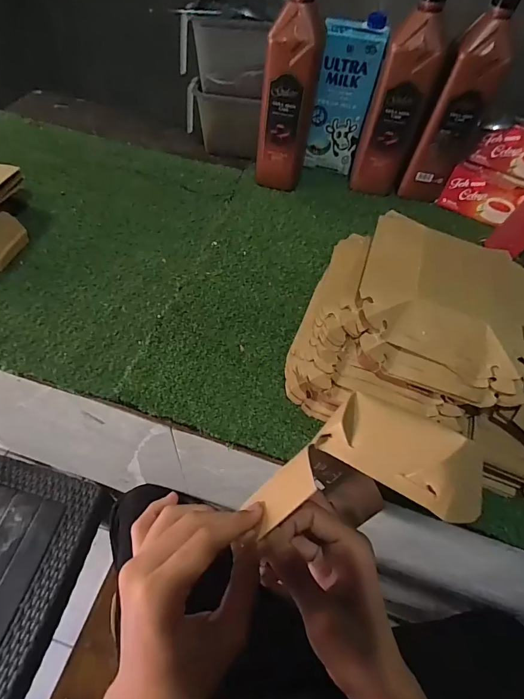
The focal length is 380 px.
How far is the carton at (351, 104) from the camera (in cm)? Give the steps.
Opposite edges: (371, 13), (346, 176)
Real span ≈ 26.8 cm
Span in pixels = √((371 - 346)² + (176 - 13)²) = 165 px
Distance = focal length · real span / span in pixels = 380 · 26.8 / 165 = 61.7 cm
